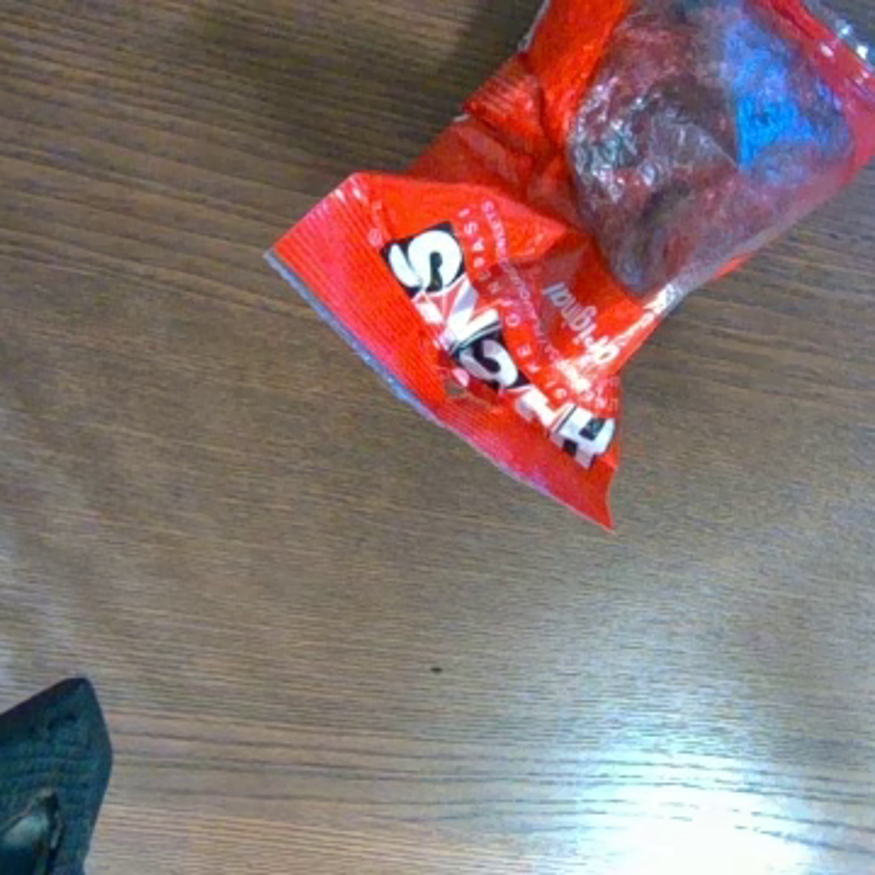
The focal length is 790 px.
Query: What translation of the gripper, in its own frame, lands the fingertips on the red snack packet?
Result: 0.045 metres right, then 0.058 metres up, then 0.139 metres forward.
